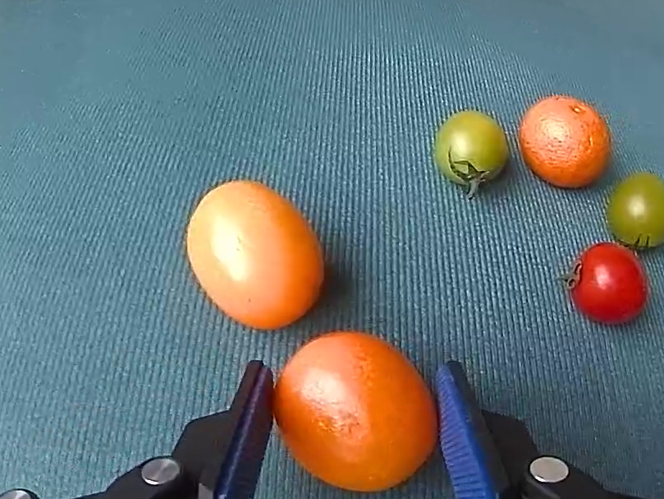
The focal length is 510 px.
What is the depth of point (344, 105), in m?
0.218
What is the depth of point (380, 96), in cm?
22.5
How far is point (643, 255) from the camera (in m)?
0.188
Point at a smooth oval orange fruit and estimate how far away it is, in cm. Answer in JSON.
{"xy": [354, 409], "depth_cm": 11.0}
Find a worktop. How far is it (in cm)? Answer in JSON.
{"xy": [28, 138], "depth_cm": 18.4}
